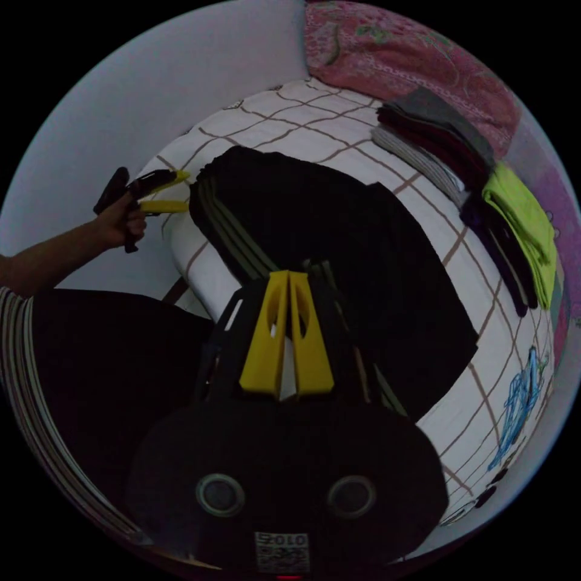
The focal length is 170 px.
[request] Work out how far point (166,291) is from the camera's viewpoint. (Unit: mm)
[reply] 984
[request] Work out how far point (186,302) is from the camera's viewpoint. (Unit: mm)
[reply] 1110
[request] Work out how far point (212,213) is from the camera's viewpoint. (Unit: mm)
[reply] 287
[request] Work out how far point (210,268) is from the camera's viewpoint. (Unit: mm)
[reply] 313
